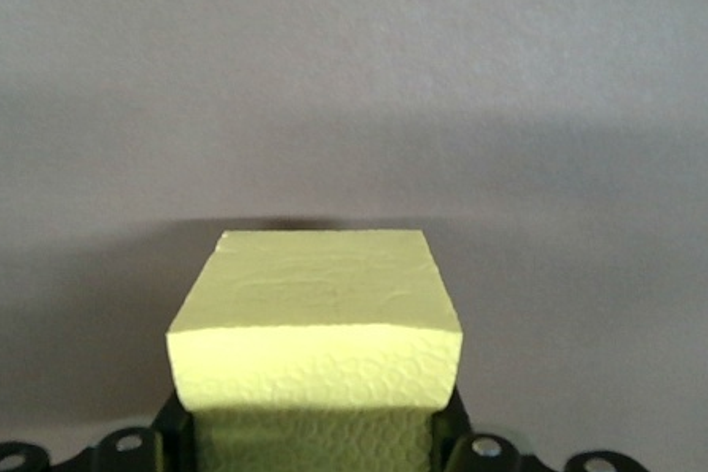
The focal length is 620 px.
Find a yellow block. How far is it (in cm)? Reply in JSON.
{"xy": [314, 341], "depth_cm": 12.3}
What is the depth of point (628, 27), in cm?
23.9
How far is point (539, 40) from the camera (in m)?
0.23
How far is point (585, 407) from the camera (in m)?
0.26
